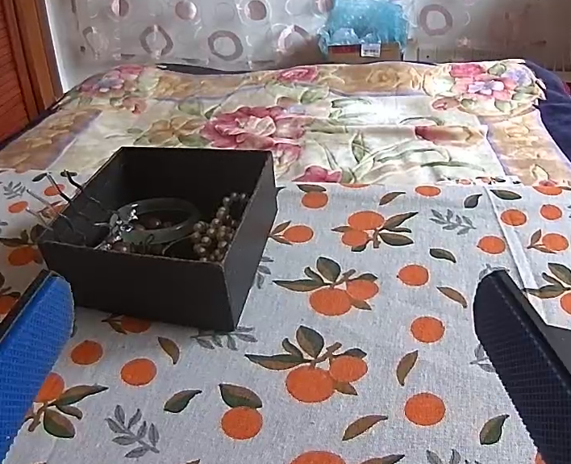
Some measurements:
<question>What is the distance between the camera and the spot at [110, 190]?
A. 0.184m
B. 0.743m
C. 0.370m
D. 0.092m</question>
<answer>C. 0.370m</answer>
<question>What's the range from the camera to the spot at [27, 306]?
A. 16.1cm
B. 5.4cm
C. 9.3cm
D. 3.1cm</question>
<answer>C. 9.3cm</answer>
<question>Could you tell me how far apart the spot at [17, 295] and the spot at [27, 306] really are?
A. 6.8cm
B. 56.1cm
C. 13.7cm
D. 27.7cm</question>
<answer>D. 27.7cm</answer>
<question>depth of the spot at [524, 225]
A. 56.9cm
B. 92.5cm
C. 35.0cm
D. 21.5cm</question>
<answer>C. 35.0cm</answer>
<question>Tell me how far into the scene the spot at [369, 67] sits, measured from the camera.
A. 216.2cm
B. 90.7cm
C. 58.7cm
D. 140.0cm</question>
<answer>D. 140.0cm</answer>
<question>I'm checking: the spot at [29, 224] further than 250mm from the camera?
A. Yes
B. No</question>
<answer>A. Yes</answer>
